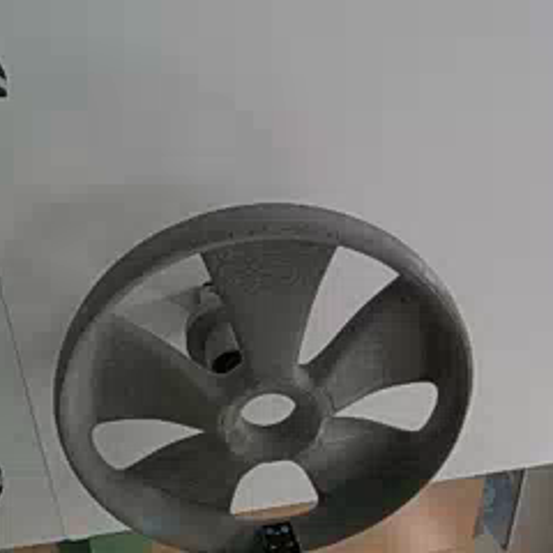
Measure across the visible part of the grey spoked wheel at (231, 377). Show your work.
Physical span: about 27.6 cm
Edge pixels: (56, 377), (471, 377)
Apparent span = 471 - 56 = 415 px
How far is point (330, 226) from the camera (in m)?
0.275
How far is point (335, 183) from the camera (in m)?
0.449
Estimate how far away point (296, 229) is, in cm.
27.1
